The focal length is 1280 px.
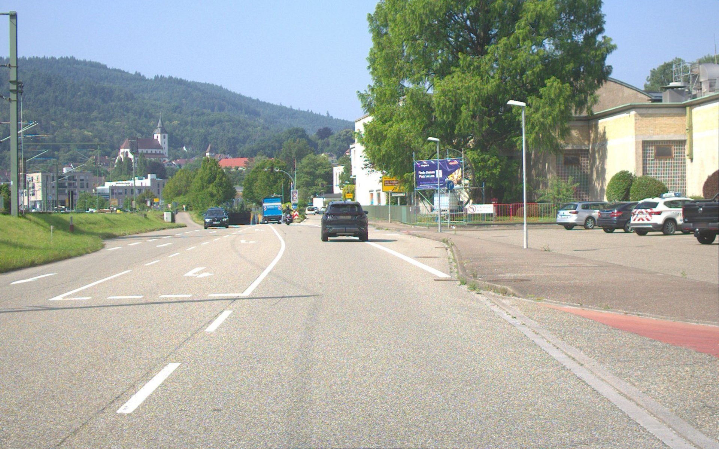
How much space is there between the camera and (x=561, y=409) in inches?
376

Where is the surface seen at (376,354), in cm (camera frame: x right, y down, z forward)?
(20, 136, 1305)

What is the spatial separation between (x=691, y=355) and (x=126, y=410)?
19.8ft

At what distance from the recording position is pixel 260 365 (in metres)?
12.2

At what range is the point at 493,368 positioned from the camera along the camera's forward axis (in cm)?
1200

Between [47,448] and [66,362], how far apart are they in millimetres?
4627

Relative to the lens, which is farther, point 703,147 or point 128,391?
point 703,147

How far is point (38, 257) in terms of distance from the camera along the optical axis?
121ft

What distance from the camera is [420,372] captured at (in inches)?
465

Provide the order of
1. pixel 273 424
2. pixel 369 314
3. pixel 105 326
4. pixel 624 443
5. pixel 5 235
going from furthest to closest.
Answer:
pixel 5 235 > pixel 369 314 > pixel 105 326 > pixel 273 424 > pixel 624 443

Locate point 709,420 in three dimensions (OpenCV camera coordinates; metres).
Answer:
(2.50, 1.42, 9.12)

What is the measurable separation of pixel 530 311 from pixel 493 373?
6752mm

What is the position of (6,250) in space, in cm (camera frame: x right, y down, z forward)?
(-1056, 90, 3860)

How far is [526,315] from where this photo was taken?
17585mm

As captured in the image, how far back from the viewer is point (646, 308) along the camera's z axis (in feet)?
58.5

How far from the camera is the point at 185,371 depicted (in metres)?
11.8

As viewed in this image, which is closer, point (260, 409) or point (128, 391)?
point (260, 409)

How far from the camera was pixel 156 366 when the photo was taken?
12.1 m

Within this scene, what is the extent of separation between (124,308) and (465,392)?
9546mm

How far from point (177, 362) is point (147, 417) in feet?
10.6

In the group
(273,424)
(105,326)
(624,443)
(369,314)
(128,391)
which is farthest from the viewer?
(369,314)

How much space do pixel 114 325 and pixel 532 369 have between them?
21.3ft

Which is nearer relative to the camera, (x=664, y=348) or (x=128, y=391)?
(x=128, y=391)
